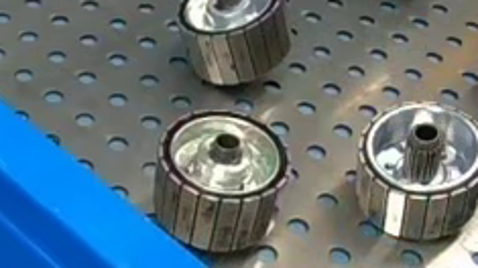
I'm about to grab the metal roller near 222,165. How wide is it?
~3.4 cm
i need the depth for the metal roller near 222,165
~22.8 cm
